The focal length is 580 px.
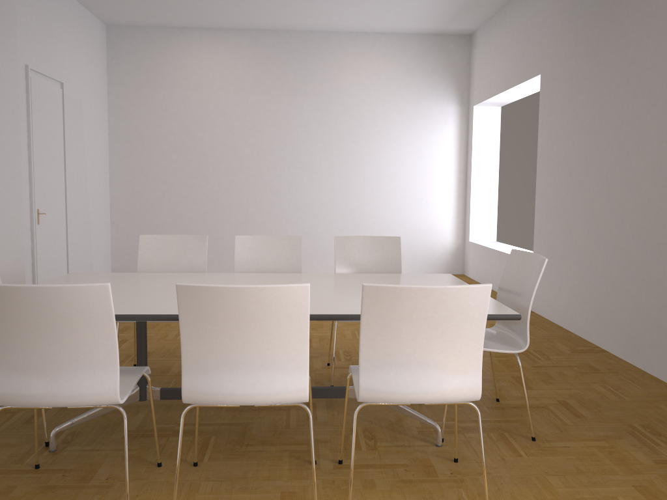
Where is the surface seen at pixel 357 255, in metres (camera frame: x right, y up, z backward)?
(0.17, -0.13, -4.10)

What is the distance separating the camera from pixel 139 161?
8.26 m

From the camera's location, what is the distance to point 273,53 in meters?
8.23

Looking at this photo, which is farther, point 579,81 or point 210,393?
point 579,81

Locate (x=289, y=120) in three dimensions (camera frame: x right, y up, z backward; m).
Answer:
(-0.63, 1.70, -8.32)

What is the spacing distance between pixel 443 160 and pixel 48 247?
5351 mm

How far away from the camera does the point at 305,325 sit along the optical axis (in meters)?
2.12

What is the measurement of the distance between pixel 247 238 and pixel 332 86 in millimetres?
4808

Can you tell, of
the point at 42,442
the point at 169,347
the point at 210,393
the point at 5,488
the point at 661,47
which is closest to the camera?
the point at 210,393

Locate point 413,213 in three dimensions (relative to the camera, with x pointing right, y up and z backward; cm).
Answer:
(118, 36, -854)

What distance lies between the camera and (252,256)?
4048mm

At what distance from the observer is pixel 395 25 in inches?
311

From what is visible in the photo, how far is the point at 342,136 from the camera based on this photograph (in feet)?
27.5

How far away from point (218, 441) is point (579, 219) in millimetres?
3694

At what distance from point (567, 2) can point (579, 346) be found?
312cm

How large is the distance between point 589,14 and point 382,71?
375 centimetres

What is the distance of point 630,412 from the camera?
10.9ft

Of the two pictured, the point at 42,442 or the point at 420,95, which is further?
the point at 420,95

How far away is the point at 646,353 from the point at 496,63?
4.38 metres

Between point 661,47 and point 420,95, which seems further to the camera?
point 420,95

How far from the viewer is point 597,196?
4757mm

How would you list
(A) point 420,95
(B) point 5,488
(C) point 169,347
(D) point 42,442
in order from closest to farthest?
1. (B) point 5,488
2. (D) point 42,442
3. (C) point 169,347
4. (A) point 420,95

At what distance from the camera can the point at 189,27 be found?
8.12m
